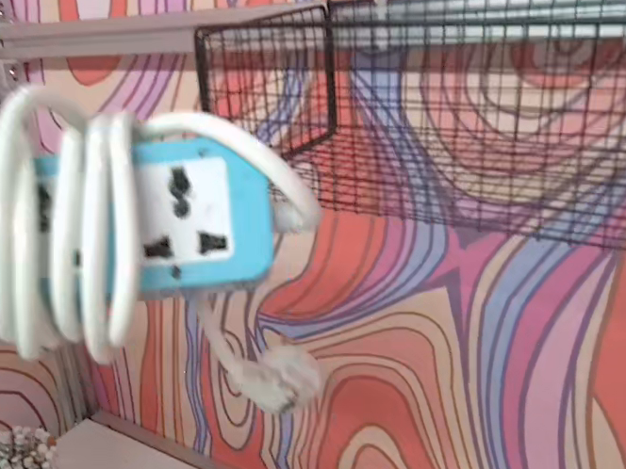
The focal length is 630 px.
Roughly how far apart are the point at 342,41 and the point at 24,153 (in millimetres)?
314

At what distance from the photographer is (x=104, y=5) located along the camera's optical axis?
25.23 inches

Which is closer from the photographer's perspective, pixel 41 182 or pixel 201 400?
pixel 41 182

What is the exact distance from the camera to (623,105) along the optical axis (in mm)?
449

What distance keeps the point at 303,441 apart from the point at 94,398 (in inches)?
13.59

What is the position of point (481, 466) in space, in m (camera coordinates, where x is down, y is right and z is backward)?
(0.197, 0.149, -0.572)

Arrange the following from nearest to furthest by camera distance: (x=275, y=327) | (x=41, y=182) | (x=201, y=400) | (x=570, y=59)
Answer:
(x=41, y=182)
(x=570, y=59)
(x=275, y=327)
(x=201, y=400)

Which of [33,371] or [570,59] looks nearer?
[570,59]

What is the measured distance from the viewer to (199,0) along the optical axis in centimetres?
58.8

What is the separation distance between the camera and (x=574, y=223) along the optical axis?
0.483 metres

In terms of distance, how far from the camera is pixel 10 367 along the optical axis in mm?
761

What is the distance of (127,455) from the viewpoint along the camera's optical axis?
739mm

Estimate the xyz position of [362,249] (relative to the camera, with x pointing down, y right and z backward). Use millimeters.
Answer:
(15, 41, -581)

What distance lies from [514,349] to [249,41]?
323 millimetres

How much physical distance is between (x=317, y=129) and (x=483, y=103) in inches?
5.63

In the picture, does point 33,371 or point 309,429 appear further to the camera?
point 33,371

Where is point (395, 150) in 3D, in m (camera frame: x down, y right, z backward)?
(-0.061, 0.063, -0.537)

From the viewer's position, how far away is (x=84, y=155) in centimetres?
21.1

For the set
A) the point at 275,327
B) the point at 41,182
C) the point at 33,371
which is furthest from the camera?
the point at 33,371

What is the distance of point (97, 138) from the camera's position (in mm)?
214

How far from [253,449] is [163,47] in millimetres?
418

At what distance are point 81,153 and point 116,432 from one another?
677 mm

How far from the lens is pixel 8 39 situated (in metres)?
0.686
